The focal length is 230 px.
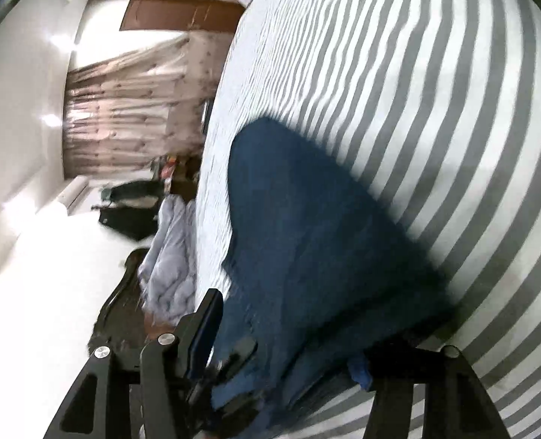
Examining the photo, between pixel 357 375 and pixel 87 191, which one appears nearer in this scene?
pixel 357 375

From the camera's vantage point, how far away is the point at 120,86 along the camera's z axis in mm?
2459

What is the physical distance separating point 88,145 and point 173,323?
339.5 centimetres

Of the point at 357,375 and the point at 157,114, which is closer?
the point at 357,375

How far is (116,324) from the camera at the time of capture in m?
1.34

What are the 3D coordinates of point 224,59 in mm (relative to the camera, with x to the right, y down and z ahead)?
(-655, -2303, 2650)

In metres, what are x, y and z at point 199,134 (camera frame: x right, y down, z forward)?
(-1.065, -1.294, 3.190)

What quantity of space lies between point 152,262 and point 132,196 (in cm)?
149.8

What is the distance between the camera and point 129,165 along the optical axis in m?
3.13

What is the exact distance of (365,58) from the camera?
4.90 inches

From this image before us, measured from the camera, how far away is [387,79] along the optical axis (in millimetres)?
109

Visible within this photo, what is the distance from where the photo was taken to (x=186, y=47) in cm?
239.9

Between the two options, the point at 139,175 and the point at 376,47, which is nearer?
the point at 376,47

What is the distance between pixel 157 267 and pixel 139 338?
0.71 m

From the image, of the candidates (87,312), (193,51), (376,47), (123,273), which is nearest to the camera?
(376,47)

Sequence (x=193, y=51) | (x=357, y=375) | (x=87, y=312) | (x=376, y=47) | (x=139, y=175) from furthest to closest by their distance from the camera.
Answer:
1. (x=139, y=175)
2. (x=193, y=51)
3. (x=87, y=312)
4. (x=376, y=47)
5. (x=357, y=375)

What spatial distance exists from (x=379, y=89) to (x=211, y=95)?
11.181 ft

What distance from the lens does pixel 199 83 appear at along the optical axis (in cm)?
275.5

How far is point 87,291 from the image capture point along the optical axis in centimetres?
150.1

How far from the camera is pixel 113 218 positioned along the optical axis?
217.2cm

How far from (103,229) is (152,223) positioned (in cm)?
66.4

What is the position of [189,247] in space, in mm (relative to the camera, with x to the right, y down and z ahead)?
(-480, 164, 1289)

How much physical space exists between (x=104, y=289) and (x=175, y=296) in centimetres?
108.0
